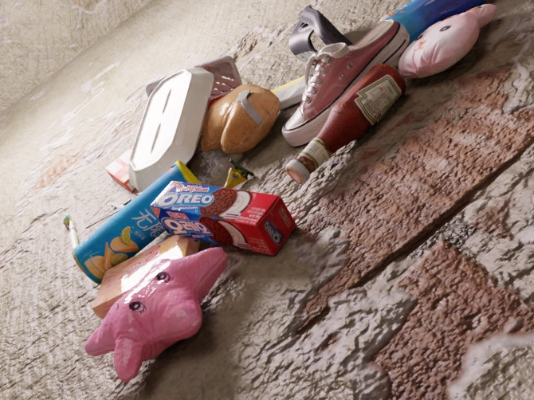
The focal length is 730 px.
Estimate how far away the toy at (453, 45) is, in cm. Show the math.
Opposite edges: (399, 72), (497, 7)
Actual span parallel to the image plane ≈ 16.4 cm
Span in the image = sqrt((497 - 399)^2 + (72 - 7)^2) = 118 px
Depth = focal length * actual span / span in the image = 730 * 16.4 / 118 = 101.5 cm
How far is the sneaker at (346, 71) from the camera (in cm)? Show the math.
Opposite edges: (282, 130), (403, 26)
Actual span parallel to the image plane ≈ 23.7 cm
Span in the image = sqrt((403 - 282)^2 + (130 - 26)^2) = 160 px
Depth = focal length * actual span / span in the image = 730 * 23.7 / 160 = 108.1 cm
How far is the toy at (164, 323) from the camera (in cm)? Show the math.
Opposite edges: (114, 365), (227, 255)
Actual span parallel to the image plane ≈ 18.5 cm
Span in the image = sqrt((227 - 114)^2 + (365 - 255)^2) = 158 px
Depth = focal length * actual span / span in the image = 730 * 18.5 / 158 = 85.5 cm
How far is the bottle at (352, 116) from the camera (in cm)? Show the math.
Opposite edges: (290, 177), (399, 73)
Actual span parallel to the image plane ≈ 20.4 cm
Span in the image = sqrt((399 - 290)^2 + (177 - 73)^2) = 151 px
Depth = focal length * actual span / span in the image = 730 * 20.4 / 151 = 98.6 cm
